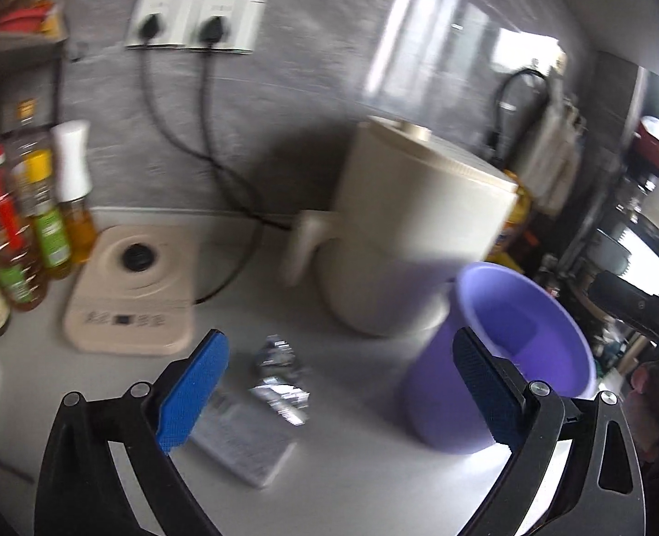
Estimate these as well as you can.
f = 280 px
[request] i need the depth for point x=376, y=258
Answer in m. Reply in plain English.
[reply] Roughly 0.315 metres from the viewpoint.
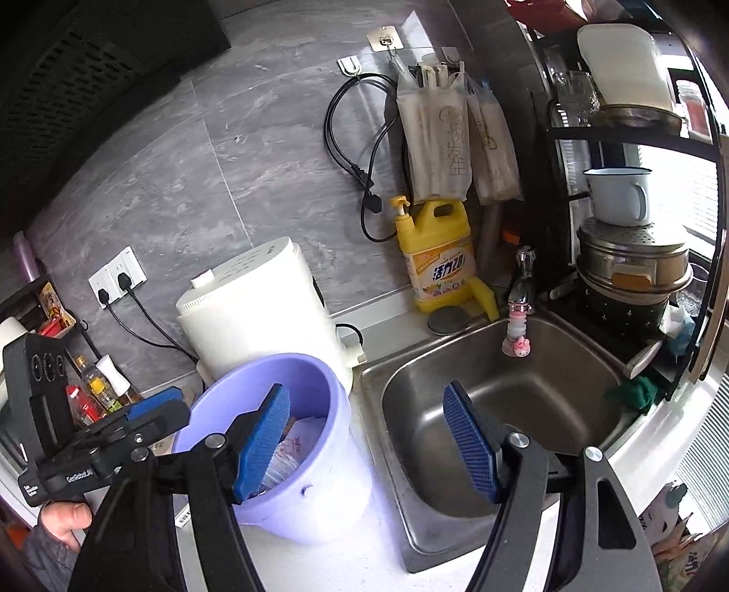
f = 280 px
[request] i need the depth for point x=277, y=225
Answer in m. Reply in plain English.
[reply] Roughly 0.500 metres from the viewpoint.
